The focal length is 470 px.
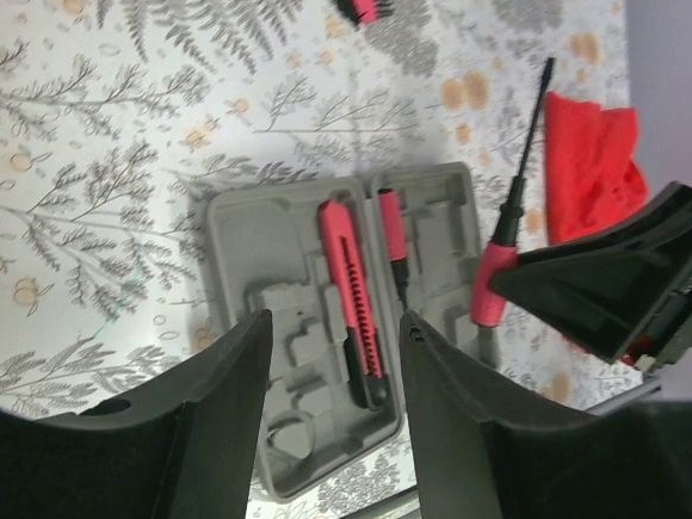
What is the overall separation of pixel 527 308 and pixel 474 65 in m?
0.30

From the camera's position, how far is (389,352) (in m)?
0.36

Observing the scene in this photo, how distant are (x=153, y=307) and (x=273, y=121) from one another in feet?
0.50

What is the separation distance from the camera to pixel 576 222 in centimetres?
54.4

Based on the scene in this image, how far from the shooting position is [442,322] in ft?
1.35

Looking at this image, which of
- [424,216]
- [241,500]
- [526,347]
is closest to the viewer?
[241,500]

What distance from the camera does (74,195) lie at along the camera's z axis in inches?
9.91

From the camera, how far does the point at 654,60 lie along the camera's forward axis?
70.9 centimetres

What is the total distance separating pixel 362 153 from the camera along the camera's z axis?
37.6cm

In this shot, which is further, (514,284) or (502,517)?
(514,284)

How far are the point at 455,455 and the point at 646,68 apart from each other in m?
0.85

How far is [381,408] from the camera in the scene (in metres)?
0.35

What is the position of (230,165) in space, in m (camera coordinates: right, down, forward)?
(-0.076, -0.062, 0.307)

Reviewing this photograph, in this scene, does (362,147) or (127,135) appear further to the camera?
(362,147)

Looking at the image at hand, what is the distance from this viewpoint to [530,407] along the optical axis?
0.07 meters

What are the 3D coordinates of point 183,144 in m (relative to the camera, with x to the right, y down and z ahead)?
(-0.102, -0.071, 0.289)

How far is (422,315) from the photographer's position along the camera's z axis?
396 millimetres

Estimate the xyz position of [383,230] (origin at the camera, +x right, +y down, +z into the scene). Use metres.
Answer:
(0.029, -0.022, 0.355)

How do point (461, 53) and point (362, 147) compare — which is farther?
point (461, 53)

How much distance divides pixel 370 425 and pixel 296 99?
0.25 metres

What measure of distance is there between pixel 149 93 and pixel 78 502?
0.28m

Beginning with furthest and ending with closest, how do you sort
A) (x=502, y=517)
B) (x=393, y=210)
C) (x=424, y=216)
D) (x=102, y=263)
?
(x=424, y=216), (x=393, y=210), (x=102, y=263), (x=502, y=517)

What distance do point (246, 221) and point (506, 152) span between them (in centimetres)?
31.8
